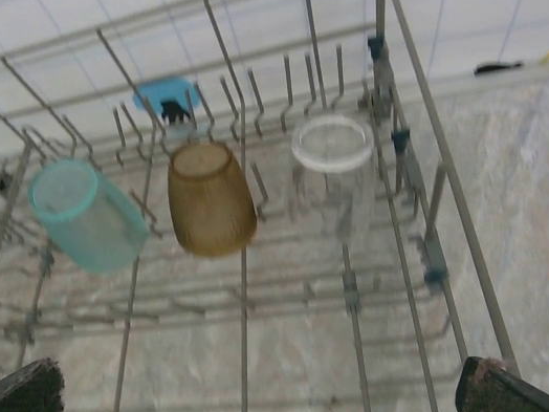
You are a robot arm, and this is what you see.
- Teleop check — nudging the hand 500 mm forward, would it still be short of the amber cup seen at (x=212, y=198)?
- no
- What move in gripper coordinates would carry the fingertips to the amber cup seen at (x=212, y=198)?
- left by 32 mm; down by 39 mm; forward by 216 mm
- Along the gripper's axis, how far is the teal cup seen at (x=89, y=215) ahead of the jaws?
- ~218 mm
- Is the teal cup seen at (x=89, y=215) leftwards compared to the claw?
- yes
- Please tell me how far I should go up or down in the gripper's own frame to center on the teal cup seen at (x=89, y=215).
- down by 54 mm
